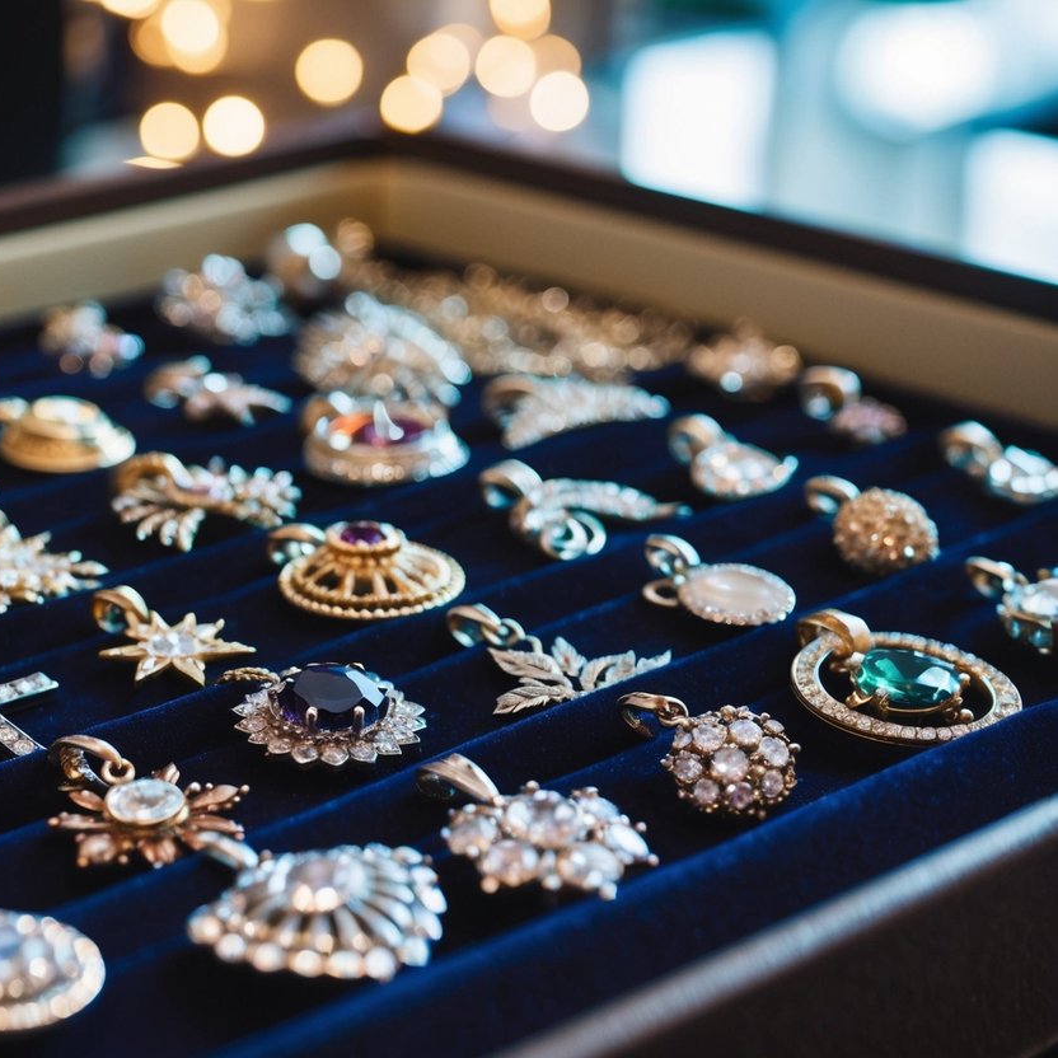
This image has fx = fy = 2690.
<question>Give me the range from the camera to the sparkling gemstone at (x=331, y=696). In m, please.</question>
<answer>0.277 metres</answer>
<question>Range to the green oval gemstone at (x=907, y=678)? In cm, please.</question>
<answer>28.4 centimetres</answer>
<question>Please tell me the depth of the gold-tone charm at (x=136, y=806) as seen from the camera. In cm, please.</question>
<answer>26.5 centimetres</answer>
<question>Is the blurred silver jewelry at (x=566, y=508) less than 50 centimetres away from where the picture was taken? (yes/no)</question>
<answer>yes</answer>
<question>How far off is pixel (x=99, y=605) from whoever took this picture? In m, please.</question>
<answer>0.306 metres</answer>
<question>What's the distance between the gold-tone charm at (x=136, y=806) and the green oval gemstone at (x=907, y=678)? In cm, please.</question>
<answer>8.3 centimetres</answer>
